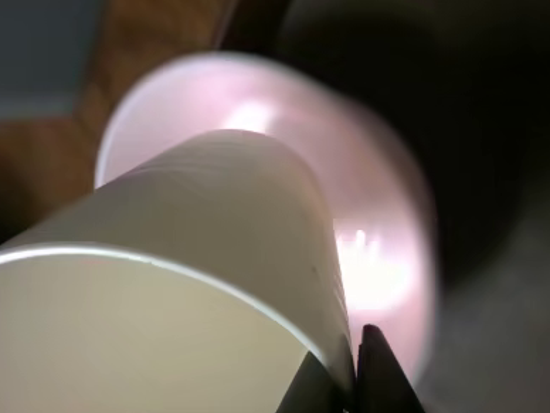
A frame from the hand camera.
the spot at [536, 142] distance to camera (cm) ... 12.5
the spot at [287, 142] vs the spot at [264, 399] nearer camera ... spot at [264, 399]
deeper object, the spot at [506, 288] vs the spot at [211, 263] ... spot at [506, 288]
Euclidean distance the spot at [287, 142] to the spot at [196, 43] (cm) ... 5.6
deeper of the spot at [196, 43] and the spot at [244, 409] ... spot at [196, 43]
